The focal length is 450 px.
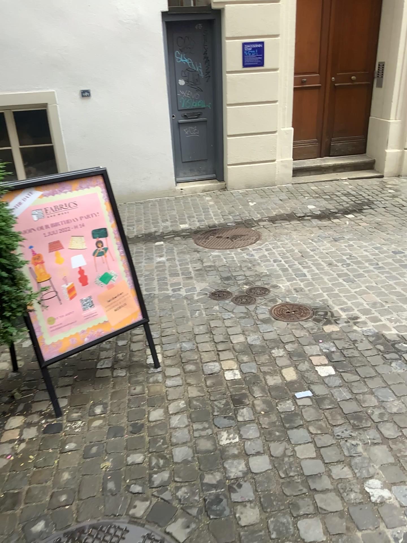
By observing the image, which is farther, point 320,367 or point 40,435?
point 320,367

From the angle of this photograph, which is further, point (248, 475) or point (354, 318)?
point (354, 318)

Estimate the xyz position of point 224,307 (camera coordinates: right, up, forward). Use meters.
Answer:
(0.16, -0.30, 3.22)

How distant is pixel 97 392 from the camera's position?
242cm

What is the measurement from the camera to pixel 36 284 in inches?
85.9

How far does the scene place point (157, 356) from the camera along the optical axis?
271cm

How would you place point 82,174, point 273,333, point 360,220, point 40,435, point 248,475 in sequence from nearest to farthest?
point 248,475
point 40,435
point 82,174
point 273,333
point 360,220

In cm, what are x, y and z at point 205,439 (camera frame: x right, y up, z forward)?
(1, -79, 205)

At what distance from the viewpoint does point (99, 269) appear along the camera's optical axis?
240cm

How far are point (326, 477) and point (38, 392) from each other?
155 cm

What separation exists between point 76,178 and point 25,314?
2.45ft

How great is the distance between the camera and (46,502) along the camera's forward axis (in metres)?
1.78

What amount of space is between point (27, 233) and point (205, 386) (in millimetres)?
1195

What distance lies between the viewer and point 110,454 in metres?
2.00

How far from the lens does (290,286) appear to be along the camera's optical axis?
3492mm

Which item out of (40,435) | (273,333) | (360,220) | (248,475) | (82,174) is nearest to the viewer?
(248,475)

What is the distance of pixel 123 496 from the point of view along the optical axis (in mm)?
1791

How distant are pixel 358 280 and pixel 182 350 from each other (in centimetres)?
158

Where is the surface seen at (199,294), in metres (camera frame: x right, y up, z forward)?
(-0.03, -0.22, 3.46)

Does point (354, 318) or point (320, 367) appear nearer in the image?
point (320, 367)

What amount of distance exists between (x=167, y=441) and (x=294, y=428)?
585mm

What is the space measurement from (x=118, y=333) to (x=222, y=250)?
6.85 ft

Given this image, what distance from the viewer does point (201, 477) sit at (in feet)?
6.07
